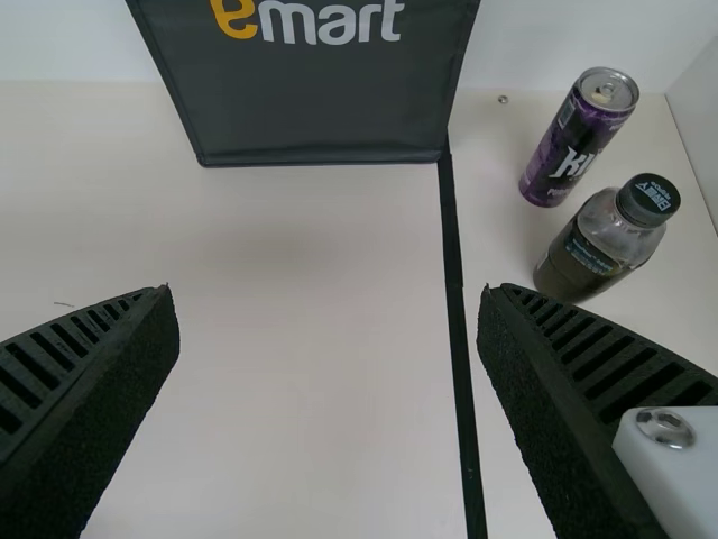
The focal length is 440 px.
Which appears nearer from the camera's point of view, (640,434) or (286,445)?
(640,434)

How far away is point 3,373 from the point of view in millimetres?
77

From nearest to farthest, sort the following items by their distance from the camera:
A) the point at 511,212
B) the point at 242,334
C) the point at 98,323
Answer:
the point at 98,323 → the point at 242,334 → the point at 511,212

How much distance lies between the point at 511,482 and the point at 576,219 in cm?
23.9

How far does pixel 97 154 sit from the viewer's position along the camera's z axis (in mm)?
535

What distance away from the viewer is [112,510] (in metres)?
0.38

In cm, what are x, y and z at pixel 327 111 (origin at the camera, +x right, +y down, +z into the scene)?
(-3.3, -16.1, 45.0)

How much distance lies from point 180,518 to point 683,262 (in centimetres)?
57.4

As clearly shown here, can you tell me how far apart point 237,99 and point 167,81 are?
0.07 m

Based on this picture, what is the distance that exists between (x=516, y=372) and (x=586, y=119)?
1.253 ft

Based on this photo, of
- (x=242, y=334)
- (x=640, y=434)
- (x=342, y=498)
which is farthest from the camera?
(x=242, y=334)

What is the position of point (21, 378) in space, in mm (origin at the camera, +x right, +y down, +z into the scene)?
(-59, 19, 76)

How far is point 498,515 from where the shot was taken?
38.0cm

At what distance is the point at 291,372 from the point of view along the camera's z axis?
1.407ft

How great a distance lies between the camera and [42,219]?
49.6 centimetres

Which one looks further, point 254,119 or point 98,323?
point 254,119

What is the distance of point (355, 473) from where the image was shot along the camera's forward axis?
0.39 meters

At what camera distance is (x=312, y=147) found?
20.04 inches

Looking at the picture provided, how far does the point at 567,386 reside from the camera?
7.6cm

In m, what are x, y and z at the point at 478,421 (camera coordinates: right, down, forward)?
(0.111, 0.143, 0.412)

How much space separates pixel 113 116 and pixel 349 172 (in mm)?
316

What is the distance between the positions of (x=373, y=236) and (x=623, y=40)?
391 millimetres

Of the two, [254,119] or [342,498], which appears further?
[254,119]
